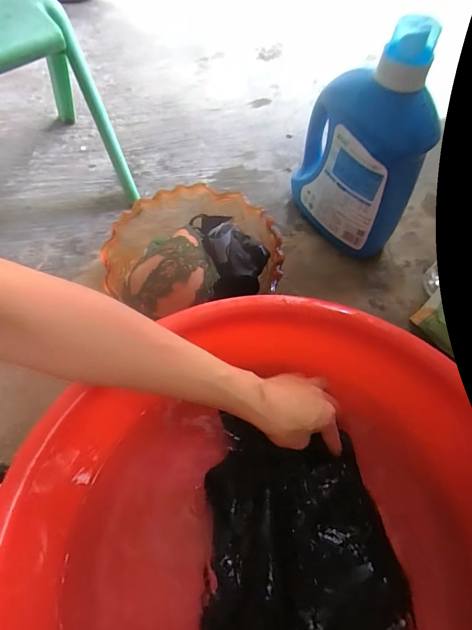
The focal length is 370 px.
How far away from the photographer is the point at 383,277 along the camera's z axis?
598mm

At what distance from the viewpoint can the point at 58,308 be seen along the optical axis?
0.260 m

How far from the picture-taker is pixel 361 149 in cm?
48.4

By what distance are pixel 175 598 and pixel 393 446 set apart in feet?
0.874

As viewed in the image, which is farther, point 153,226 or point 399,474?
point 153,226

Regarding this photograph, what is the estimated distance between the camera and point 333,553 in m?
0.369

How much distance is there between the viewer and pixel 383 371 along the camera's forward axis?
1.295 ft

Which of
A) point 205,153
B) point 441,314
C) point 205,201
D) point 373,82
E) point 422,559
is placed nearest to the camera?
point 422,559

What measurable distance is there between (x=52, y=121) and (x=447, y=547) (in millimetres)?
1001

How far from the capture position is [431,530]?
0.374 meters

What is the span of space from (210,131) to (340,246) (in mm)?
381

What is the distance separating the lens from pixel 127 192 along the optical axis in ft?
2.223

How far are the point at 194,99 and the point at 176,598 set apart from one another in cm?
89.5

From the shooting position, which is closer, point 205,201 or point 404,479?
point 404,479

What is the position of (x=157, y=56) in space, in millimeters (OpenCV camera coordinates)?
(-204, -671, 958)

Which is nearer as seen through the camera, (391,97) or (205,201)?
(391,97)

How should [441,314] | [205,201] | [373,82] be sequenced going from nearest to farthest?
1. [373,82]
2. [441,314]
3. [205,201]

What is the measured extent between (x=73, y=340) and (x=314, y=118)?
19.71 inches

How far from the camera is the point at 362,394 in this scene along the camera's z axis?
0.410 m

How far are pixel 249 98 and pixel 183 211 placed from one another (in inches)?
15.52

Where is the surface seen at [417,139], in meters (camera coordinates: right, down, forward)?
(0.223, -0.216, 0.454)

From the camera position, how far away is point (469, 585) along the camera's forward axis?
1.127ft

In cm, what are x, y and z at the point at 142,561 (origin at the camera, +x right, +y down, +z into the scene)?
(-9.4, 24.8, 37.2)
